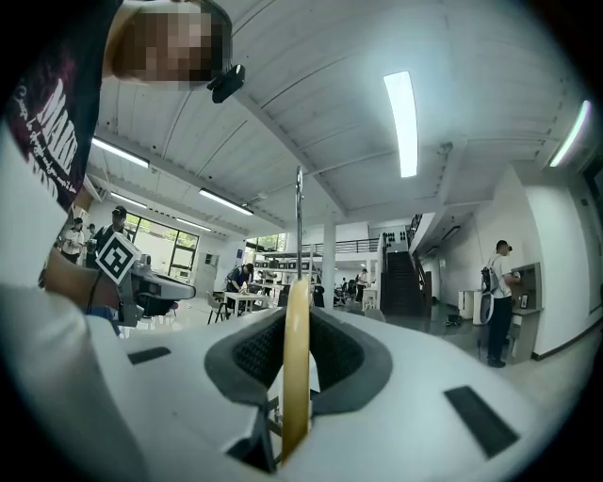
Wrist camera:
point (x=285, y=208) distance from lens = 337 cm
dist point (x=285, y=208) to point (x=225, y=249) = 391 cm
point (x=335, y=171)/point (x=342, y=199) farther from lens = Point (x=342, y=199)
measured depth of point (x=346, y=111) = 113 cm
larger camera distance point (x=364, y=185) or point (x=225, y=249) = Point (x=225, y=249)
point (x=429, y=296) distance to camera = 295 cm
